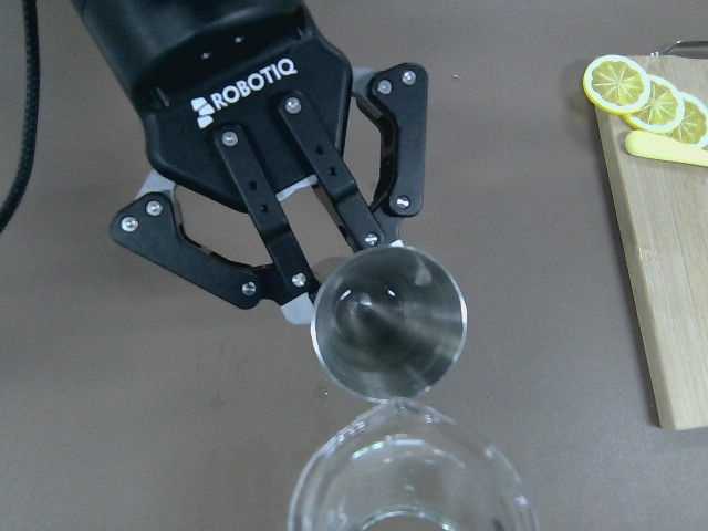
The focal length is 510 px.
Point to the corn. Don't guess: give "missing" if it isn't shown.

missing

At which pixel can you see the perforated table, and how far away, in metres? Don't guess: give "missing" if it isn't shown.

missing

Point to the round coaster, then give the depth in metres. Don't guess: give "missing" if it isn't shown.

missing

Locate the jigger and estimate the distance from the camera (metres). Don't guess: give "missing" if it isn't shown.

(387, 321), 0.180 metres

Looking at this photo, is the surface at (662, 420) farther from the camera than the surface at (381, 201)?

yes

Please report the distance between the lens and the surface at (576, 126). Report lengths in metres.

The depth is 0.466 metres.

